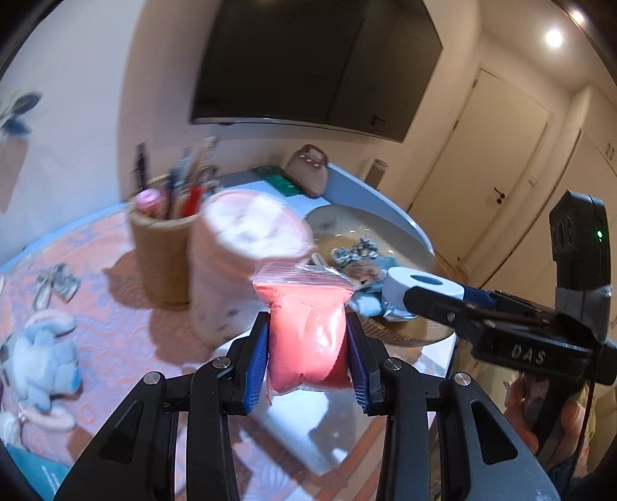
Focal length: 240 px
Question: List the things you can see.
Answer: I can see a pink zip bag, a holder with pens, a pale pink container, a round dish of odds and ends, a white roll, a soft blue toy, a small brown purse-shaped object, a dark wall screen, a white door, black gripper parts and a hand.

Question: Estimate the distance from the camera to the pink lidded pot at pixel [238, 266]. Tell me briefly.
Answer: The depth is 5.1 inches.

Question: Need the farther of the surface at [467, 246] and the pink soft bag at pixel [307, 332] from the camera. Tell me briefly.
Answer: The surface at [467, 246] is the farther one.

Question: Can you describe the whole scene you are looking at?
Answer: Black gripper jaws are holding up a clear zip bag with something pink in it, above a cluttered tabletop in a room. Behind it are a pot of pens, a pale pink container and a round dish of assorted items, with a soft blue toy off to the left. A dark screen hangs on the wall, a white door is in the background, and a hand is gripping a black device on the right.

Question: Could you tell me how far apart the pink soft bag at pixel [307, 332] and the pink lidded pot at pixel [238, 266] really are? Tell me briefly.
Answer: About 2.2 inches.

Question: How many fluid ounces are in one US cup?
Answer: There are 8 US fluid ounces in one US cup.

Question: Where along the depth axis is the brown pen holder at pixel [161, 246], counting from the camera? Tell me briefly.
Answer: 6.7 inches.

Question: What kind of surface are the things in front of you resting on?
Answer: They are on a table or desk top with a pink patterned covering and a blue edge.

